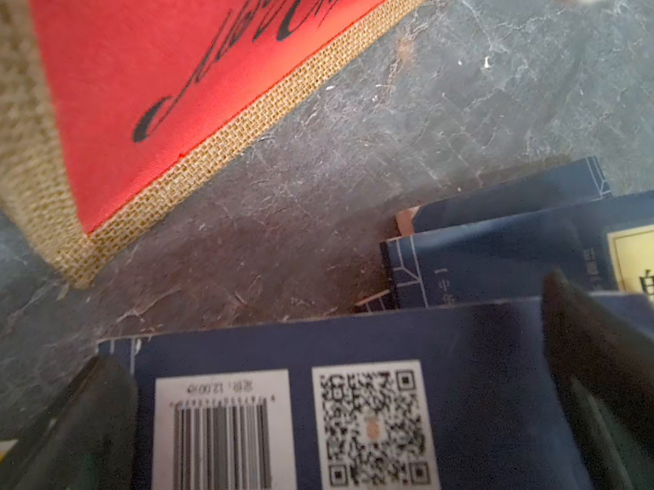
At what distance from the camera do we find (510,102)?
0.249 m

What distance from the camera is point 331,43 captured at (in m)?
0.184

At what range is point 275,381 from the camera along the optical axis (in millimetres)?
97

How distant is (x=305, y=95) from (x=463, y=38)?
0.108 metres

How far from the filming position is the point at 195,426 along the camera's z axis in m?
0.094

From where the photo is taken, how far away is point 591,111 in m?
0.276

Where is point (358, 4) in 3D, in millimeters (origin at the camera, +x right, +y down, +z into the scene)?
(13, -96, 173)

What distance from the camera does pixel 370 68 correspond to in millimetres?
210

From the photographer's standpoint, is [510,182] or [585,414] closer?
[585,414]

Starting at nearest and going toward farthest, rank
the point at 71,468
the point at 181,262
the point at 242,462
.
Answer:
1. the point at 71,468
2. the point at 242,462
3. the point at 181,262

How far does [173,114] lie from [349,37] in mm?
108

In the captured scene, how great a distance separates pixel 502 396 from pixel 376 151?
12.7 cm

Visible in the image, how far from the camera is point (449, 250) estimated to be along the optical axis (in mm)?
170

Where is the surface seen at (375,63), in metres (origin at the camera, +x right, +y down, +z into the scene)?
(0.023, -0.087, 0.212)

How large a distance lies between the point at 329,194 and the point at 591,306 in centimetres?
11.5

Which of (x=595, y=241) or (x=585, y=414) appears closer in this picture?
(x=585, y=414)

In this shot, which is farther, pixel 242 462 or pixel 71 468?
pixel 242 462

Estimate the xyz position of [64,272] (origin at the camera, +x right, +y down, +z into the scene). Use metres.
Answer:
(-0.089, 0.009, 0.131)

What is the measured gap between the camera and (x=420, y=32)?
0.743 feet

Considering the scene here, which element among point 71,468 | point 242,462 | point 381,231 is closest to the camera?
point 71,468

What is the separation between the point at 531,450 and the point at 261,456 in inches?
2.24

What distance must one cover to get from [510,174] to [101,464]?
225 mm

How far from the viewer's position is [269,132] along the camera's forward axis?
7.15 inches
